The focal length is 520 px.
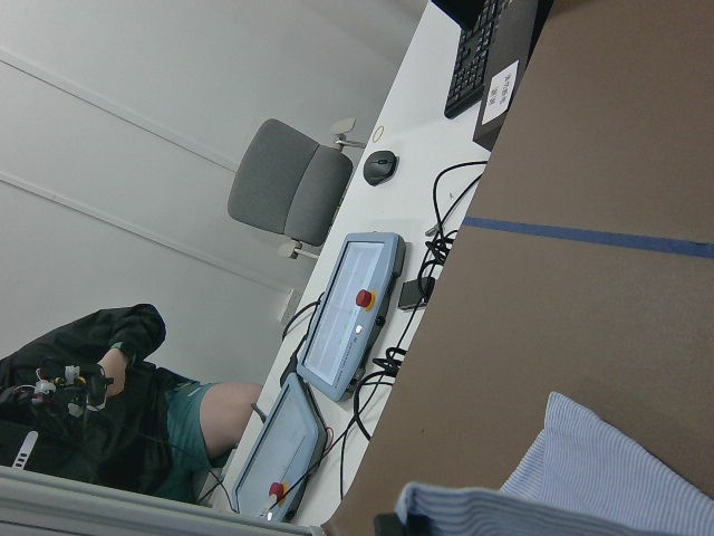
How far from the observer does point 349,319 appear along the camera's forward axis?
90.1 cm

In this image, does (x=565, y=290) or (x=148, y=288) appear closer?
(x=565, y=290)

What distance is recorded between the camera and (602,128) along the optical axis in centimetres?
44.5

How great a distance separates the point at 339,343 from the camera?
900 millimetres

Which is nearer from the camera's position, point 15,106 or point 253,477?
point 253,477

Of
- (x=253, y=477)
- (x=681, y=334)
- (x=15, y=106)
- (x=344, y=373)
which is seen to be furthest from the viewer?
(x=15, y=106)

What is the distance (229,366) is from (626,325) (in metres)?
2.28

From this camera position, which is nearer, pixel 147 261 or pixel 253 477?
pixel 253 477

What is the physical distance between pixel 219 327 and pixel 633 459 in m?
2.26

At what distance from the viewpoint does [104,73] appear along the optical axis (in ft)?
6.88

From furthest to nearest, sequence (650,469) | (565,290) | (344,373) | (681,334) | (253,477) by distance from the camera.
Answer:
1. (253,477)
2. (344,373)
3. (565,290)
4. (681,334)
5. (650,469)

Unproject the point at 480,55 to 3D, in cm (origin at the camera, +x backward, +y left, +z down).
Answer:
(-87.6, -20.7, -35.8)

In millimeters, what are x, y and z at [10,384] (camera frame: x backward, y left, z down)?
(-1477, 1000, 340)

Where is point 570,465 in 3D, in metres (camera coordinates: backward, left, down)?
(-0.341, -0.140, 0.131)

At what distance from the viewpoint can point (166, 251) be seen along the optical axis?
228.0 cm

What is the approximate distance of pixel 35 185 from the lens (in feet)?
6.71

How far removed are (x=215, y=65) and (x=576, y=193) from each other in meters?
2.16

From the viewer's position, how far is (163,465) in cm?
143.4

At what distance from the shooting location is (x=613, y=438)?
1.031 feet

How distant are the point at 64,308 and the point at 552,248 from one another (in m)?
2.20

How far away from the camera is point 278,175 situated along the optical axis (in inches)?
82.61

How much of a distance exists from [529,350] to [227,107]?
2170mm

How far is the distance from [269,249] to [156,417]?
1112 millimetres
